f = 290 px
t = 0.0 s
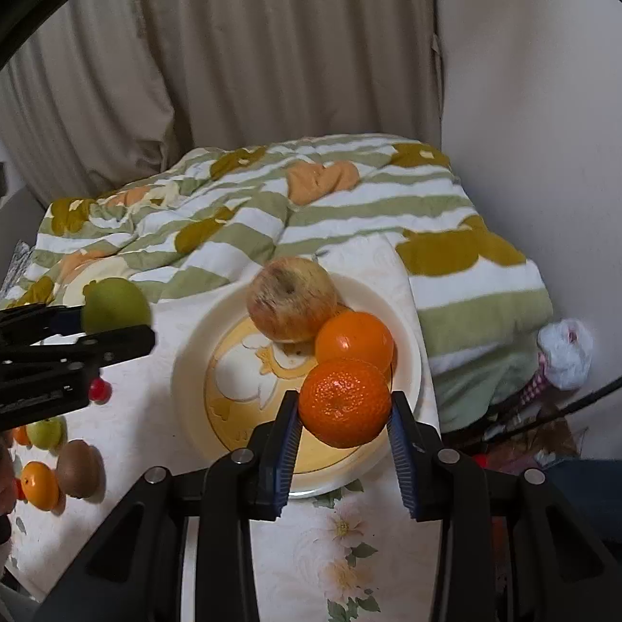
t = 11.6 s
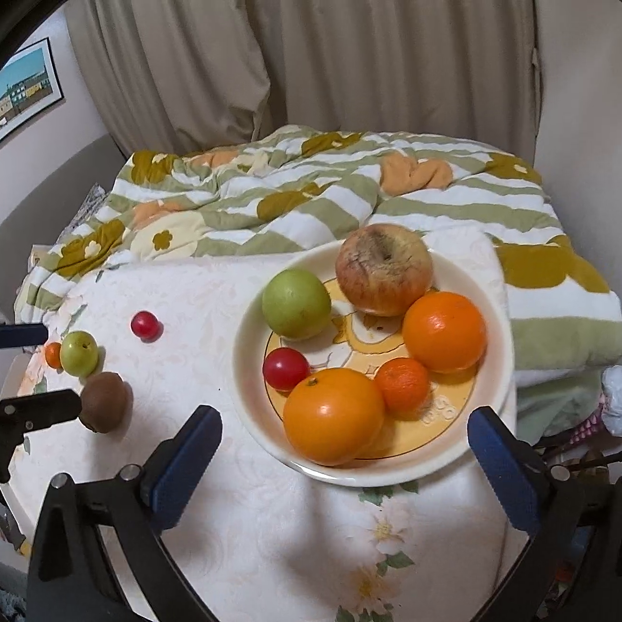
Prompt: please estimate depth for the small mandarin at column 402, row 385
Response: 16.7 cm.

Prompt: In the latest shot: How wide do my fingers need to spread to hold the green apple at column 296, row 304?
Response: 5.0 cm.

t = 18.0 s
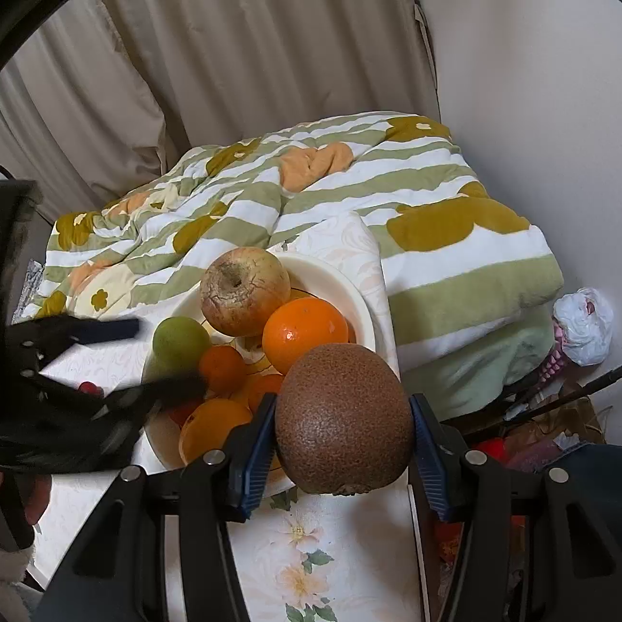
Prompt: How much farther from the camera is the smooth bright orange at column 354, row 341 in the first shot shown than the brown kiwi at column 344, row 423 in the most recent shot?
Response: 11.5 cm.

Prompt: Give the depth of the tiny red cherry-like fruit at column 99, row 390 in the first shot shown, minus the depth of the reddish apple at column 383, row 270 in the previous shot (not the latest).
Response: 3.9 cm.

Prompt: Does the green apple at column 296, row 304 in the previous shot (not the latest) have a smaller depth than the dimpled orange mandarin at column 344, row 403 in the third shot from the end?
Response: No.

